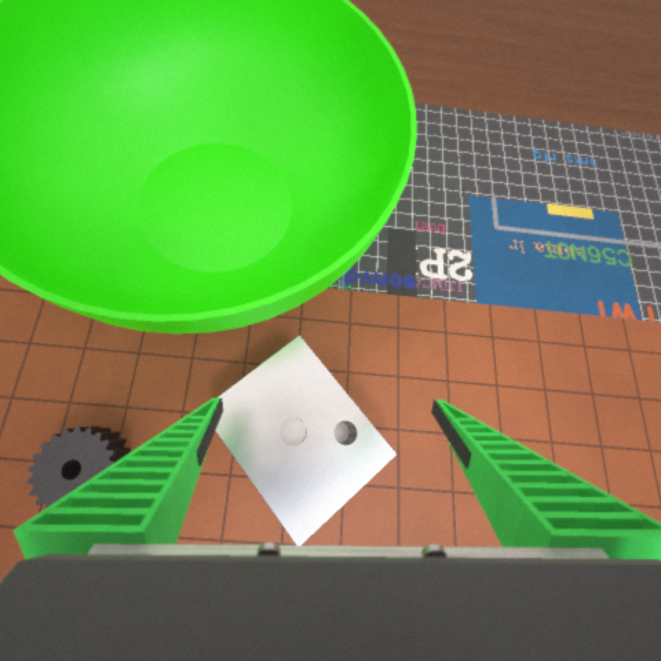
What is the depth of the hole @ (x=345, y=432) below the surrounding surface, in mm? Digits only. 23
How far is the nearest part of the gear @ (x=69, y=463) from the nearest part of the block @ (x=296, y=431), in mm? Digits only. 50
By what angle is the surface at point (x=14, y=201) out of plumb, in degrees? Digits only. 28
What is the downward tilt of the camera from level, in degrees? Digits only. 72
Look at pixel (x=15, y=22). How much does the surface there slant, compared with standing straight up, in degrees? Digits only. 1
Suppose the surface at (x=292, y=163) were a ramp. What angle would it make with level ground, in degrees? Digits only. 28
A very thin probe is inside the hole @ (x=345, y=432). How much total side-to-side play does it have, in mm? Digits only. 13
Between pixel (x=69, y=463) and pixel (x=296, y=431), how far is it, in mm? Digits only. 124
